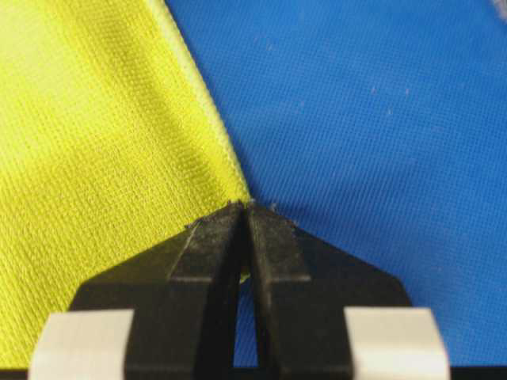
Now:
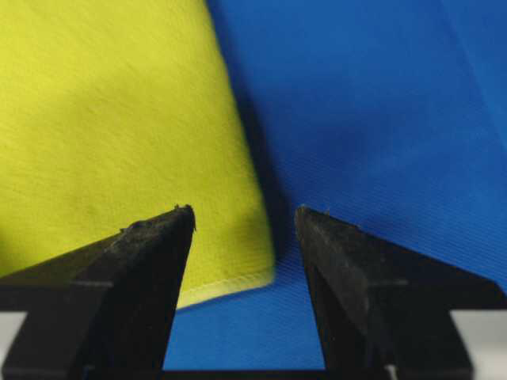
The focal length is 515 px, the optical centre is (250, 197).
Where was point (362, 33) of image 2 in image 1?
out of view
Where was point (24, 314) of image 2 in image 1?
on the gripper
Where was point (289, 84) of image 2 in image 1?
out of view
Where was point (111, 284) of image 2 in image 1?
on the gripper
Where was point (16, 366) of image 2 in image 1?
on the gripper
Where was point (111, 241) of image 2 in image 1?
on the gripper
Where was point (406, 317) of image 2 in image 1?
on the gripper
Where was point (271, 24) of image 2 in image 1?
out of view
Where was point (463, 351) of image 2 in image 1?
on the gripper
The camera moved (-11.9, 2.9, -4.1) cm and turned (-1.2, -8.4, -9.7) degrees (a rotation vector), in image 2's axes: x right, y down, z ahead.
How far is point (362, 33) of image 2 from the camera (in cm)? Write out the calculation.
Same point in image 1: out of view, so can't triangulate
Depth by eye ≈ 22.6 cm
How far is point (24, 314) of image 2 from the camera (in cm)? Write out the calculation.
Same point in image 1: it moves with the camera, so can't triangulate
Depth by eye ≈ 7.8 cm
